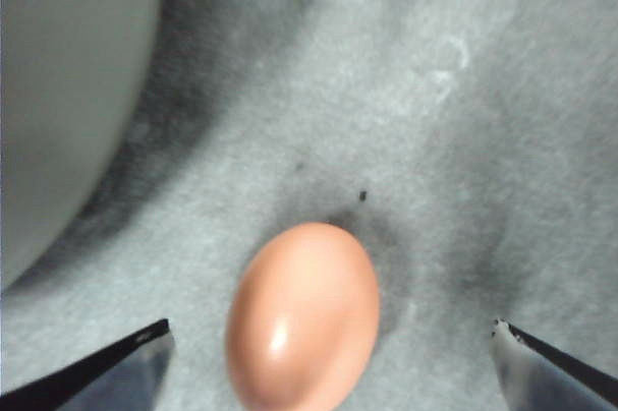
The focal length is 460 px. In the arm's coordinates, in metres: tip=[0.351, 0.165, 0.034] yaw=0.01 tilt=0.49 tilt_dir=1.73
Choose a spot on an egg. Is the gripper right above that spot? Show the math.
Egg: pixel (303, 314)
Where the gripper would land: (333, 331)
Gap right in the picture ≈ -0.007 m
Gap up in the picture ≈ 0.005 m
Picture right, in the arm's axes = (cos(yaw), sin(yaw)) = (cos(0.01), sin(0.01)) = (1.000, 0.010)
Picture up, in the arm's axes = (-sin(yaw), cos(yaw)) = (-0.010, 1.000)
Move = gap right × picture right + gap up × picture up = -0.007 × (1.000, 0.010) + 0.005 × (-0.010, 1.000) = (-0.007, 0.005) m
Target = tip + move = (0.351, 0.165) + (-0.007, 0.005) = (0.344, 0.170) m
Distance to move = √((-0.007)² + 0.005²) = 0.009 m
Lined up (within 0.02 m)? 0.009 < 0.02, so yes
